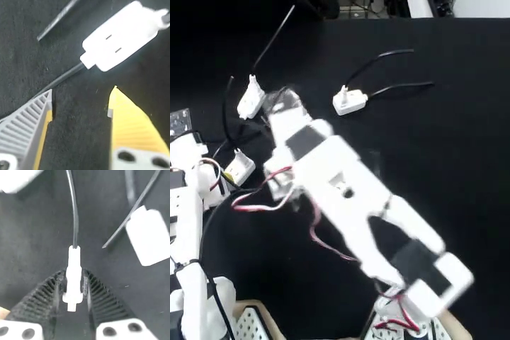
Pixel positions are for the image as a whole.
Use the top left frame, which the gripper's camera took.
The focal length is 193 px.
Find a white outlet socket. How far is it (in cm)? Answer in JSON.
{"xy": [120, 42], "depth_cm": 13.7}
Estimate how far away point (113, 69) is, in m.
0.161
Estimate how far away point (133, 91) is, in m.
0.165
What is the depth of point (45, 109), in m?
0.110
